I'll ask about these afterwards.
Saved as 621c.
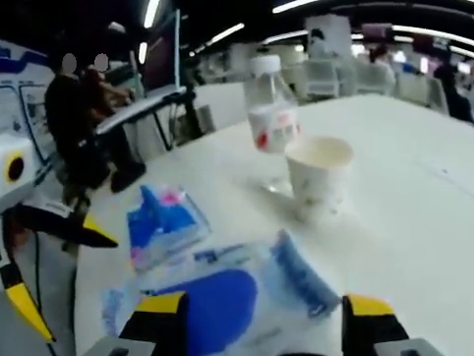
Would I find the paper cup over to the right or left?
right
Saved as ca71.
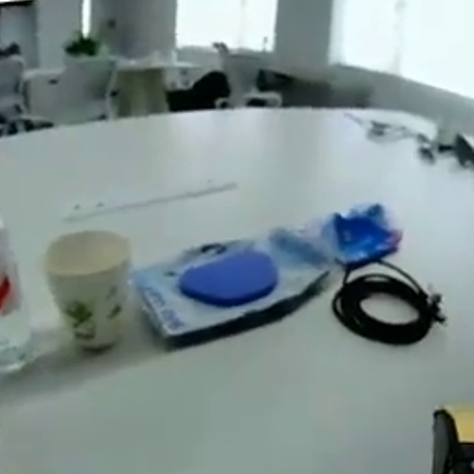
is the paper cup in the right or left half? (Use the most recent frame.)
left
